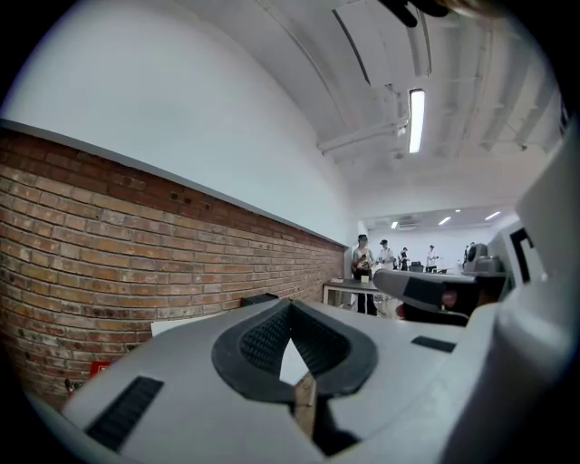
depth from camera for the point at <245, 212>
3.2 feet
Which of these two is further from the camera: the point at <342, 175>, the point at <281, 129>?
The point at <342, 175>
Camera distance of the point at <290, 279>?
4.4 feet
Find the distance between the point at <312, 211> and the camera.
5.0 feet
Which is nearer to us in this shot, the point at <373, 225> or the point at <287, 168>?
The point at <287, 168>
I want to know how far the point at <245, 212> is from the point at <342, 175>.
9.8 feet
